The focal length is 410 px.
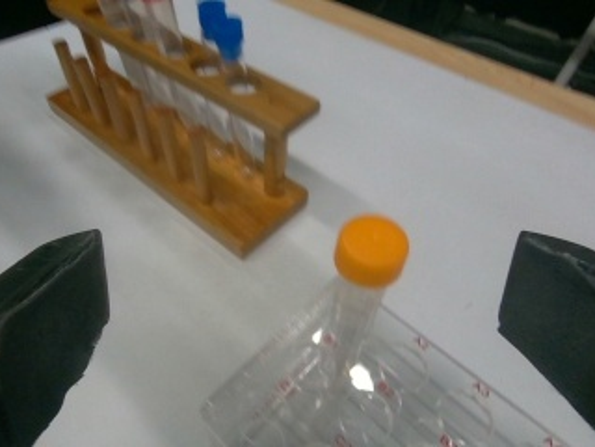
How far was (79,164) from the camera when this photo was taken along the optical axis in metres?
0.30

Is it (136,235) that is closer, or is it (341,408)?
(341,408)

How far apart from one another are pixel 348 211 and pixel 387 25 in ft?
1.20

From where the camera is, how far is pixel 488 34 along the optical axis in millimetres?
1914

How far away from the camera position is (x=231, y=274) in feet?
0.82

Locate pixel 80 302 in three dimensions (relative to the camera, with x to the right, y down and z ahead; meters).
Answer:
(-0.039, 0.014, 0.070)

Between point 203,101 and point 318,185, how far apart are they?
0.10m

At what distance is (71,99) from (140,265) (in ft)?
0.61

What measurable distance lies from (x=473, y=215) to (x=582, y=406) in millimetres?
244

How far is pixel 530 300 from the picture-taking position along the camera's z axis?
8.2cm

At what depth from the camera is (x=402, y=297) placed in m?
0.25

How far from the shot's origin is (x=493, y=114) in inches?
15.24

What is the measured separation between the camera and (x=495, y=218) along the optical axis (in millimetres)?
301

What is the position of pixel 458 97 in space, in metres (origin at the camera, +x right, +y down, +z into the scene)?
(0.153, -0.121, 0.402)

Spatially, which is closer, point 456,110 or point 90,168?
point 90,168

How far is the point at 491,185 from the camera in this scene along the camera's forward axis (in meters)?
0.32

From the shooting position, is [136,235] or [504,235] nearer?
[136,235]

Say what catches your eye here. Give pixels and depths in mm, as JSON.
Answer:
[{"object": "orange-capped tube", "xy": [361, 287], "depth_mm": 124}]
